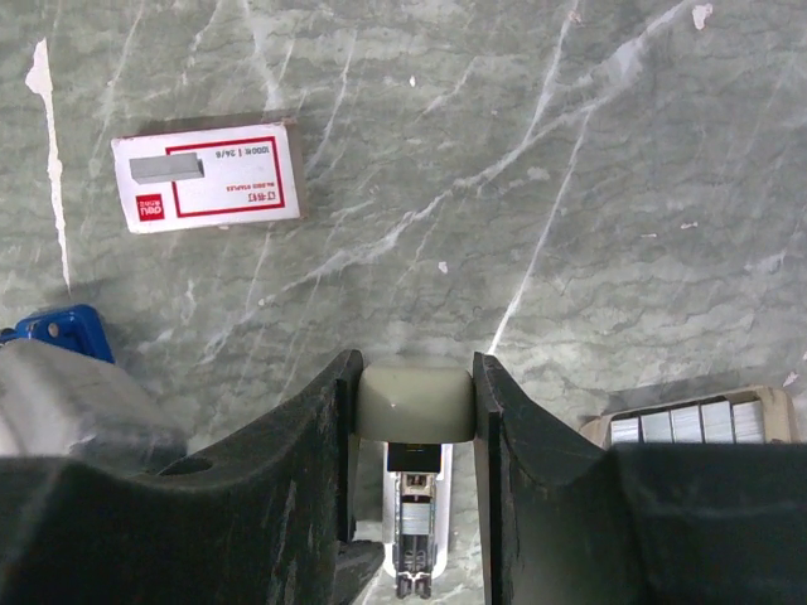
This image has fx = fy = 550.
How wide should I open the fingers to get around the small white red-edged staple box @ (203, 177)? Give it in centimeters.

approximately 3.6 cm

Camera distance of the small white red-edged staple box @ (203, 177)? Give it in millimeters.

approximately 209 mm

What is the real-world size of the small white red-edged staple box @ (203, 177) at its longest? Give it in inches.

approximately 2.8 in

